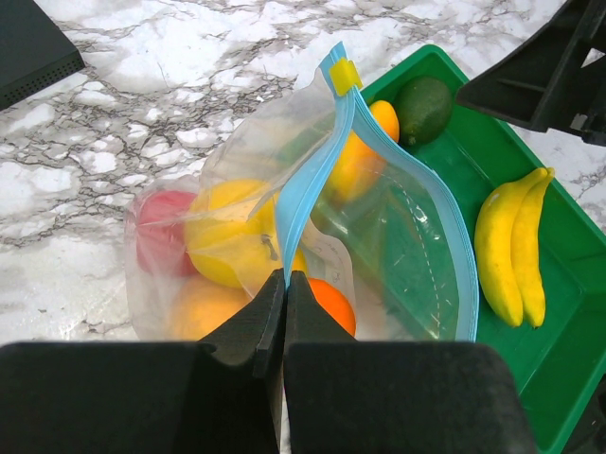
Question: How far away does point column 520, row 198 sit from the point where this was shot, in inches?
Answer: 16.0

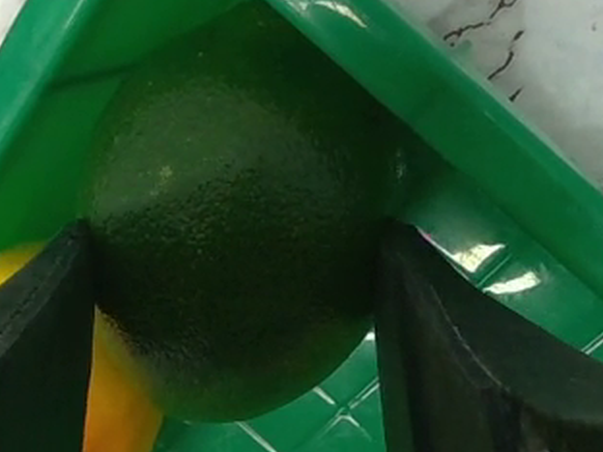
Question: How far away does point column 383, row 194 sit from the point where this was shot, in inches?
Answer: 5.3

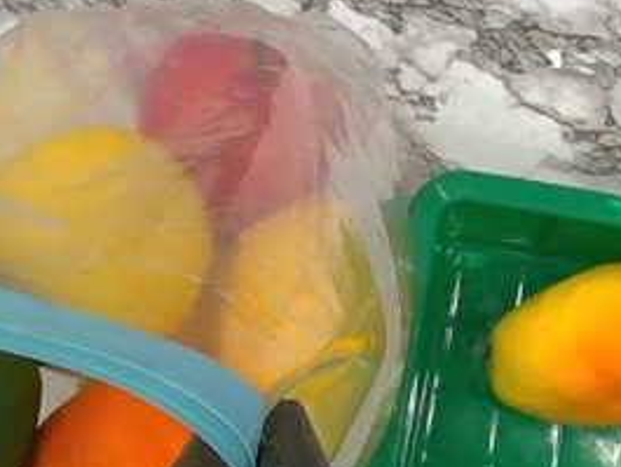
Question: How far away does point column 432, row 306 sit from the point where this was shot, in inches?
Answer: 14.9

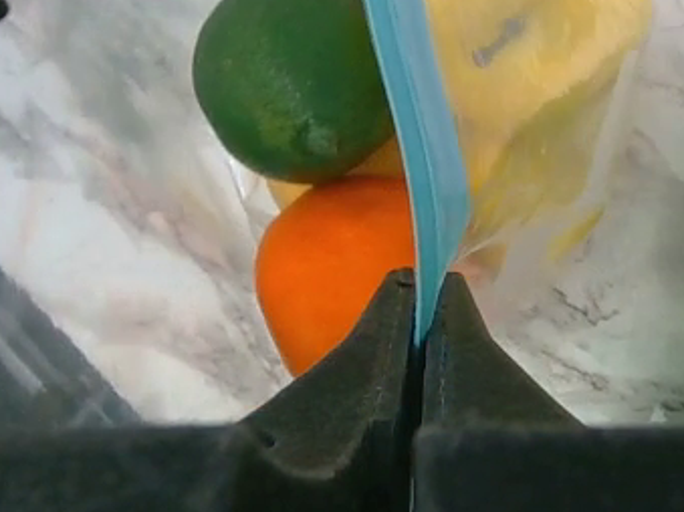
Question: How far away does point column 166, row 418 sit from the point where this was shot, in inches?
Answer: 17.2

